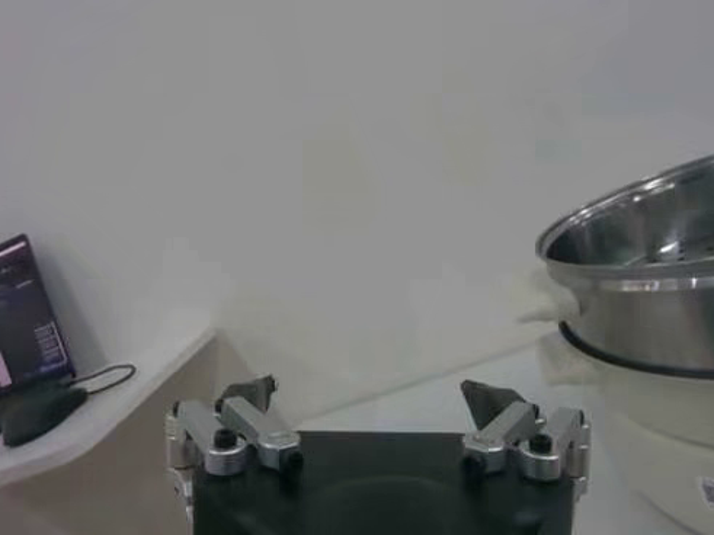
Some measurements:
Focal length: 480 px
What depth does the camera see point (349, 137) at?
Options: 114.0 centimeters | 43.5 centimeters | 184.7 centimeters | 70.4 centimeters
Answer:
70.4 centimeters
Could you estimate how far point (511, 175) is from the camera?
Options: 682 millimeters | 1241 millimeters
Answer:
682 millimeters
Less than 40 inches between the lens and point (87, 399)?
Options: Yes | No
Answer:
Yes
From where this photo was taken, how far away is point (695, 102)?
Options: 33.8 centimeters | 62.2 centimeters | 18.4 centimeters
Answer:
62.2 centimeters
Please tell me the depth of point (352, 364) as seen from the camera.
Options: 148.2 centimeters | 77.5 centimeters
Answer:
77.5 centimeters
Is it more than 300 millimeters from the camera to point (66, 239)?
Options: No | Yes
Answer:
Yes
